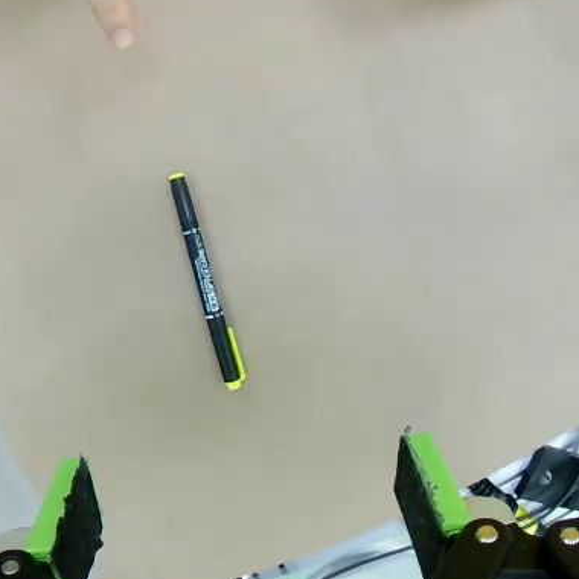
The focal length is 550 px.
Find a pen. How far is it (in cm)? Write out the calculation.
Location: (207, 281)
Opposite edges: (176, 174), (237, 388)
Size in the image = √((237 − 176)² + (388 − 174)²) = 223 px
Real size ≈ 13.3 cm
Depth = focal length × real size / size in the image = 550 × 13.3 / 223 = 32.8 cm
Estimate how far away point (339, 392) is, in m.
0.338
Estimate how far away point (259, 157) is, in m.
0.316
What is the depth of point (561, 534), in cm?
8.4
